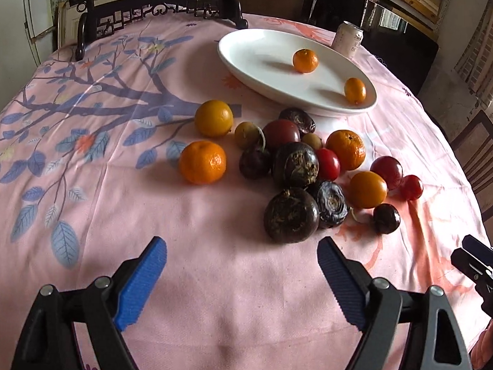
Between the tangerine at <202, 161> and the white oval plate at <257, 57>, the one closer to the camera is the tangerine.
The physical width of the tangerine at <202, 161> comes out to 0.038 m.
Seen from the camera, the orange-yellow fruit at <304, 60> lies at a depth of 0.297 m.
